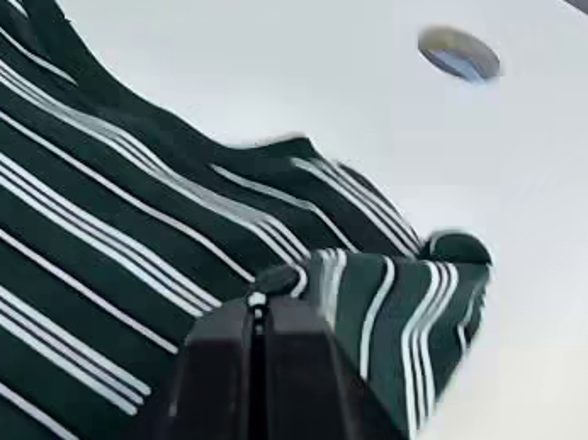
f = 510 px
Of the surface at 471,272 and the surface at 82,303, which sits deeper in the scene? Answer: the surface at 471,272
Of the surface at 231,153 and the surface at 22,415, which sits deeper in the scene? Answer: the surface at 231,153
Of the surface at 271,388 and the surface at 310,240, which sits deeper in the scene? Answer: the surface at 310,240
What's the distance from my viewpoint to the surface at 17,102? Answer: 20.0 cm
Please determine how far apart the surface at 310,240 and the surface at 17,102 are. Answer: 12.5 cm
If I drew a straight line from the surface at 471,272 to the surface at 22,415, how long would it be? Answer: 15.9 cm
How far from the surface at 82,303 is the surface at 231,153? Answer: 8.3 cm
